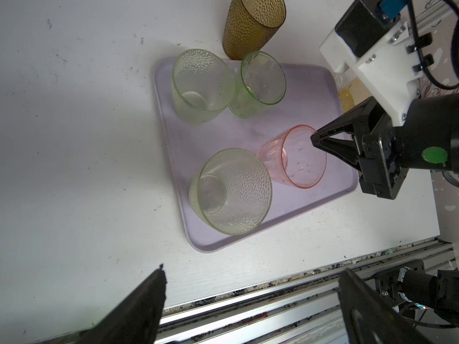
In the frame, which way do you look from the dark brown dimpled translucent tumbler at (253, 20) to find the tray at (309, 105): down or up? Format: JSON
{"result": "down"}
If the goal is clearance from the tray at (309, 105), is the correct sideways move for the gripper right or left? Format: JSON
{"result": "left"}
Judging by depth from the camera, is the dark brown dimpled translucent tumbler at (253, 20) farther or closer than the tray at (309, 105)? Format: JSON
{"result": "closer"}
